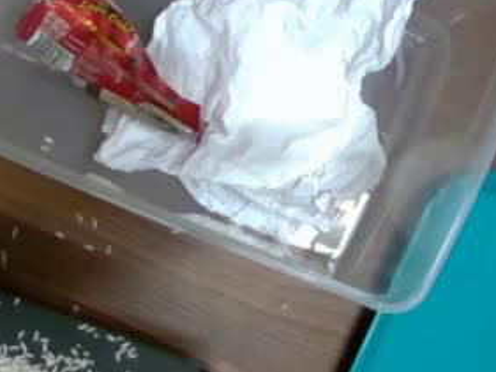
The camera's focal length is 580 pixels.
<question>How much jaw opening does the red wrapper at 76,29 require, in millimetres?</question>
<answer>42 mm</answer>
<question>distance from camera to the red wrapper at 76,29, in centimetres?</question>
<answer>34.4 cm</answer>
